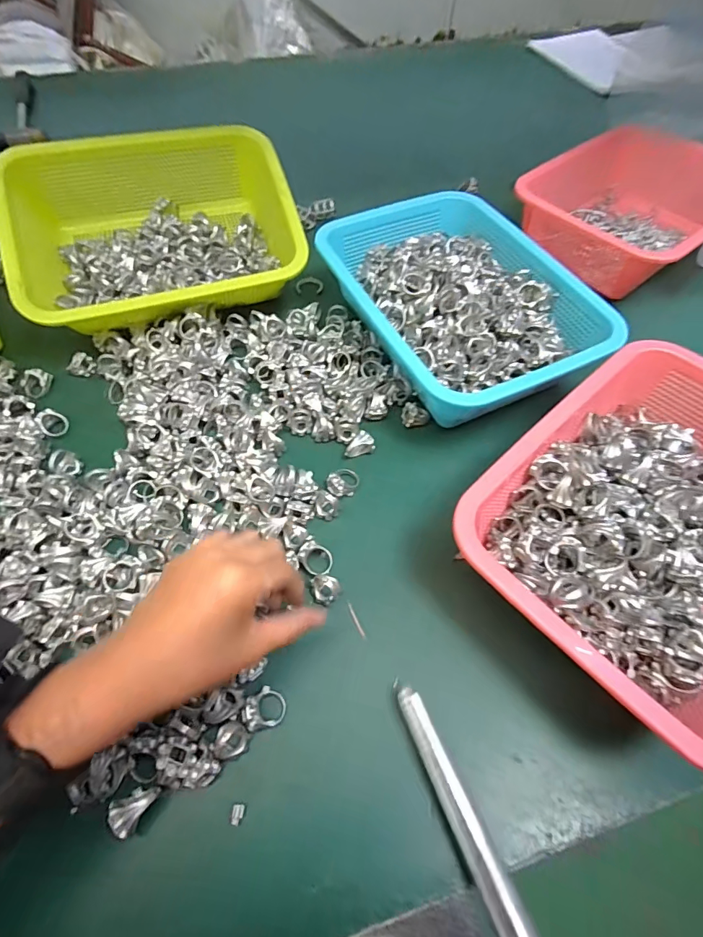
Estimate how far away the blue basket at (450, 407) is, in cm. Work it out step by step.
Endpoints: (395, 202), (536, 392)
Physical size ~ 22.8 cm
Size in the image = sqrt((536 - 395)**2 + (392 - 202)**2) = 237 px
Focal length ~ 430 px
Distance from the camera = focal length * physical size / size in the image = 430 * 22.8 / 237 = 41.4 cm
